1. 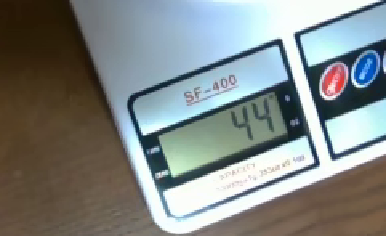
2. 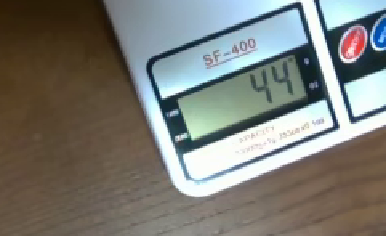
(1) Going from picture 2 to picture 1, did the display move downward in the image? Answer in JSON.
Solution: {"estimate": "yes"}
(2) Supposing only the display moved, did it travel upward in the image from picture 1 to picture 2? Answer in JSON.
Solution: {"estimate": "yes"}
